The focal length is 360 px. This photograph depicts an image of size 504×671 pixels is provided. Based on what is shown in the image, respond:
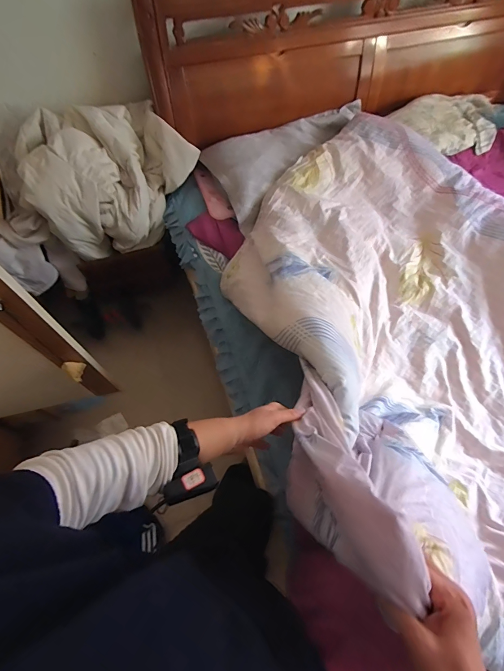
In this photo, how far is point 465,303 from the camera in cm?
117.5

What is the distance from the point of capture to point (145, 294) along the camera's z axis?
1674 millimetres

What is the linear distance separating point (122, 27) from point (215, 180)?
1.808ft

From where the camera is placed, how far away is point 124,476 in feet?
1.40

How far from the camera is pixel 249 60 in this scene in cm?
127.6

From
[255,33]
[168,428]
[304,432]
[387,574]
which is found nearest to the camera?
[387,574]

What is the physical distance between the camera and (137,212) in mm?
1290

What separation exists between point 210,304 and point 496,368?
922mm

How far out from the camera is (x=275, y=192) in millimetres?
1287

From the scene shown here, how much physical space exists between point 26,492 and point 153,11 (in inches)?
53.94

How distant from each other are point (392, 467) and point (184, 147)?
1232 millimetres

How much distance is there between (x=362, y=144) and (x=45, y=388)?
1.39 m

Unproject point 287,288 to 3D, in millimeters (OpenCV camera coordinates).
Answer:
(89, -120, 911)

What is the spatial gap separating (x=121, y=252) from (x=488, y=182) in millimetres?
1536

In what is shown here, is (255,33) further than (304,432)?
Yes

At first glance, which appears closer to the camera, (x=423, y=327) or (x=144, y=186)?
(x=423, y=327)

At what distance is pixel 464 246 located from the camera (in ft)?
4.10

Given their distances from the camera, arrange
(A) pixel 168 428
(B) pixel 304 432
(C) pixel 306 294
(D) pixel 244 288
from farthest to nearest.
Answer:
(D) pixel 244 288 → (C) pixel 306 294 → (B) pixel 304 432 → (A) pixel 168 428

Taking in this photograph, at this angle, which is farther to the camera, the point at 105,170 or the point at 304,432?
the point at 105,170

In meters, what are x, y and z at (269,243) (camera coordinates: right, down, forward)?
(0.056, -0.291, 1.125)

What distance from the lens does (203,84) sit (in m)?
1.28

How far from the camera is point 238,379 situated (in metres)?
1.11

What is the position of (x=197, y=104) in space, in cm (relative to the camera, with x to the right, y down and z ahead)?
(-19.9, -84.7, 131.1)
